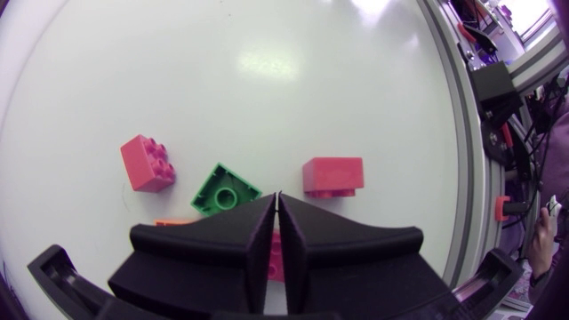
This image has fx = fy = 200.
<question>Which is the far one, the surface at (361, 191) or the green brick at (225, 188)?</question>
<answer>The surface at (361, 191) is further.</answer>
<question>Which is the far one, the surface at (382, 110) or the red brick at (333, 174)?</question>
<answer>The surface at (382, 110) is further.</answer>
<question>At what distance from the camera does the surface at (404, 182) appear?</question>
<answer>14.6 centimeters from the camera.</answer>
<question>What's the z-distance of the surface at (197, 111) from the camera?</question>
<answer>Roughly 14.7 centimeters from the viewpoint.</answer>
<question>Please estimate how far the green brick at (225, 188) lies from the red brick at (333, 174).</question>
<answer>roughly 6.4 centimeters</answer>
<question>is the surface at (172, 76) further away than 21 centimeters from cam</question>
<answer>no</answer>
